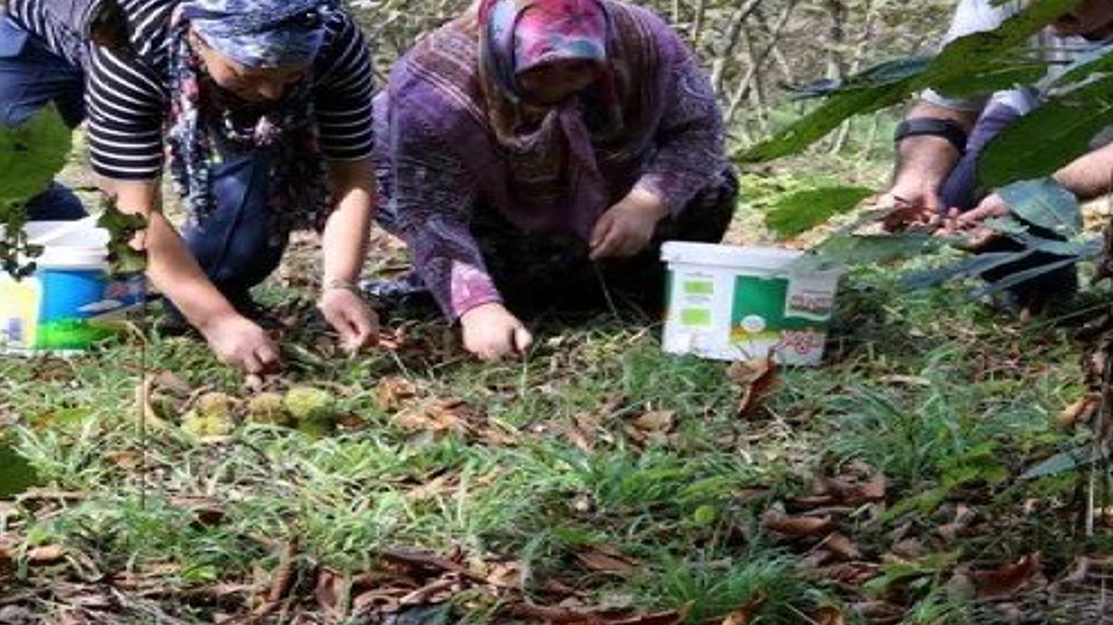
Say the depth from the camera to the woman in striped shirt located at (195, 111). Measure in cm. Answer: about 339.8 cm
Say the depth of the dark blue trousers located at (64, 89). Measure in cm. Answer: about 363.3 cm
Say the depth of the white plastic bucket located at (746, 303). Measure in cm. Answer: about 306.3 cm
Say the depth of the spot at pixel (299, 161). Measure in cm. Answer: about 359.0 cm
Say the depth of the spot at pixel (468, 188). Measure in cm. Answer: about 354.0 cm
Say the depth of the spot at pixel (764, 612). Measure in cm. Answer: about 215.6 cm
